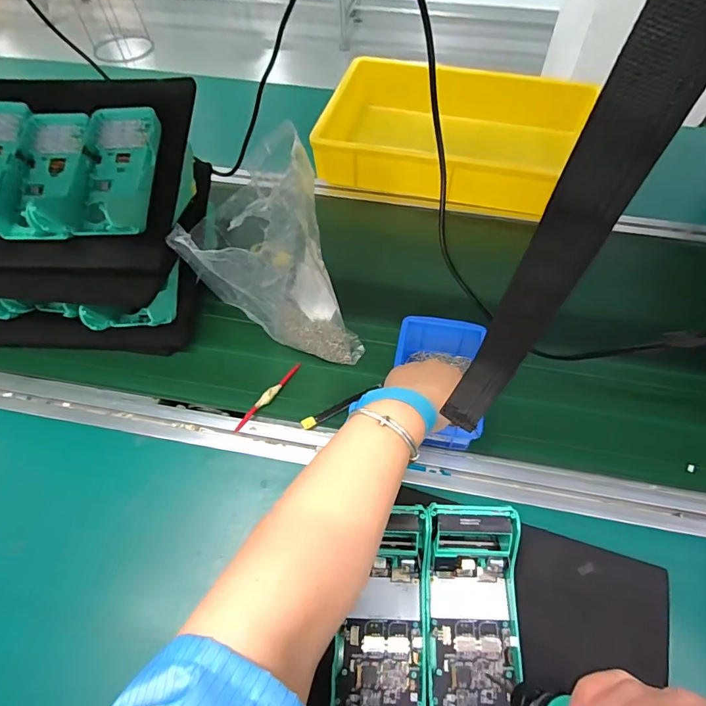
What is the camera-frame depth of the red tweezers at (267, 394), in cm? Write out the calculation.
Opposite edges: (300, 364), (233, 432)
True size across the view ≈ 11.1 cm
Size in pixels = √((300 - 233)² + (432 - 364)²) = 95 px
Focal length ≈ 420 px
Depth = focal length × true size / size in pixels = 420 × 11.1 / 95 = 49.1 cm
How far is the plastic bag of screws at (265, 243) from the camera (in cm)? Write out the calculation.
Opposite edges: (216, 206), (362, 355)
True size across the view ≈ 23.0 cm
Size in pixels = √((362 - 216)² + (355 - 206)²) = 209 px
Depth = focal length × true size / size in pixels = 420 × 23.0 / 209 = 46.2 cm
